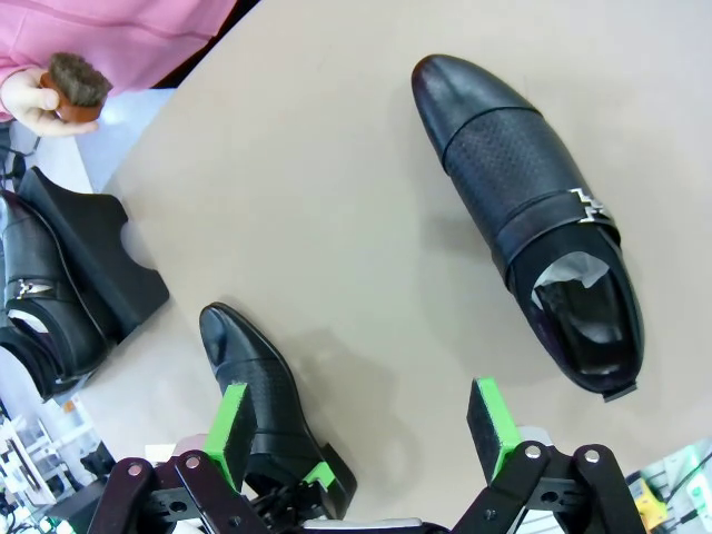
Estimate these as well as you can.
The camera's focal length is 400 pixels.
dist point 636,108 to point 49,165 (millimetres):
2882
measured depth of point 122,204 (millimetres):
468
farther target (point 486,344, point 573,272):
point 486,344
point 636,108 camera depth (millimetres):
238
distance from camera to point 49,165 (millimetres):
2006
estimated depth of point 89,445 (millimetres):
2387
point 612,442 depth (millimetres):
305
